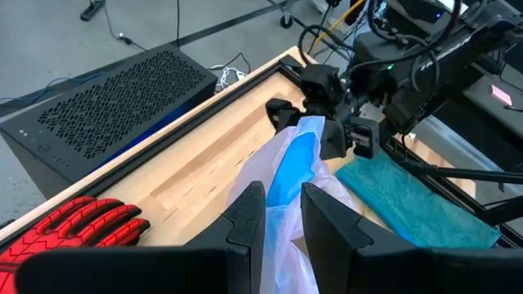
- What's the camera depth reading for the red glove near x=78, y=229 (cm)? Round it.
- 36 centimeters.
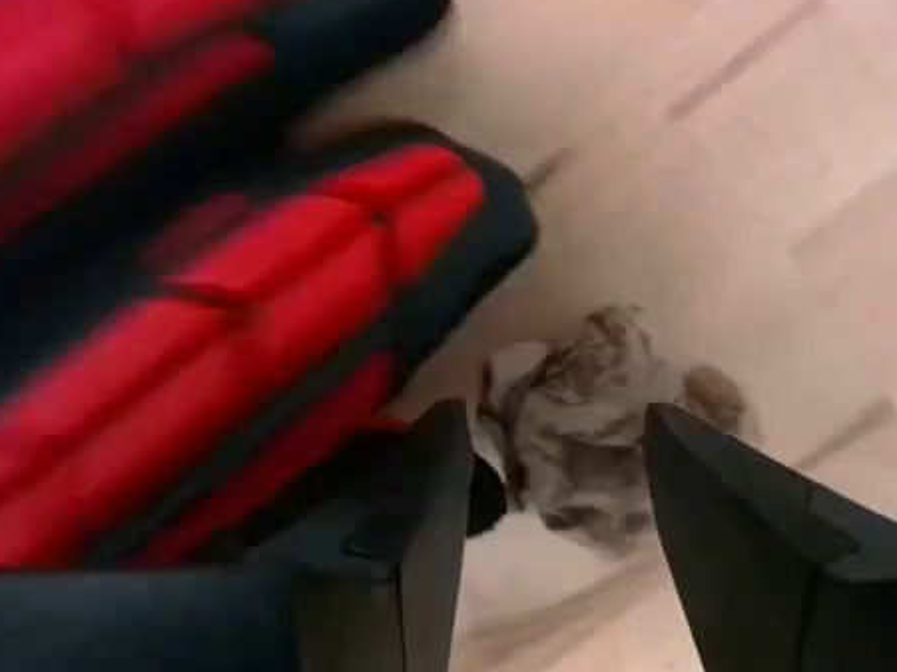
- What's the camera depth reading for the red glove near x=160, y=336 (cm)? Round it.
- 6 centimeters.
